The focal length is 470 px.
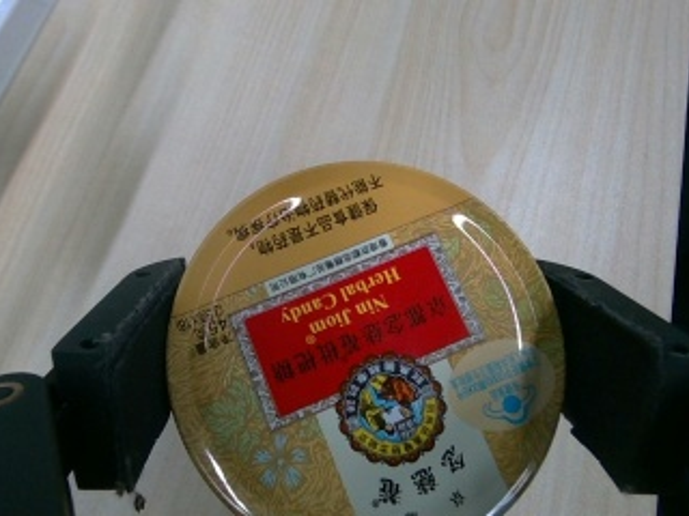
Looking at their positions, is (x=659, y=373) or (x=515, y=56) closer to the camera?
(x=659, y=373)

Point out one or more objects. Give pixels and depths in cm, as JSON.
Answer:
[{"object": "round gold candy tin", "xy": [364, 345], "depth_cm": 7.8}]

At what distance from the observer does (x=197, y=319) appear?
7.7cm

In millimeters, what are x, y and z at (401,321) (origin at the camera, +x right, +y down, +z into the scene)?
(9, 11, 79)

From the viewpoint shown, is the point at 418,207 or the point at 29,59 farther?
the point at 29,59

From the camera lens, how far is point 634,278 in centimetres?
15.6

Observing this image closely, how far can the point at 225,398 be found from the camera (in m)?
0.075

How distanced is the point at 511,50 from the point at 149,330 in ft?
0.538

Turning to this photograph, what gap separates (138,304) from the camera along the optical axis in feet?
0.245

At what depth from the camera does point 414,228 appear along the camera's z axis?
0.082 meters

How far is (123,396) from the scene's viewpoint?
0.216 ft

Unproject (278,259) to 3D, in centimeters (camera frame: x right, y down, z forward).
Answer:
(-1.1, 0.0, 7.9)

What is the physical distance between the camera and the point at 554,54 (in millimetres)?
177

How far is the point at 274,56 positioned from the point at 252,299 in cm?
12.4

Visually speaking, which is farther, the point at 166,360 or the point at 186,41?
the point at 186,41

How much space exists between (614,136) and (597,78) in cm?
2.4

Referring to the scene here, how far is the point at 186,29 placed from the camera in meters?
0.172

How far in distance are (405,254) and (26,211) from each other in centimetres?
13.6
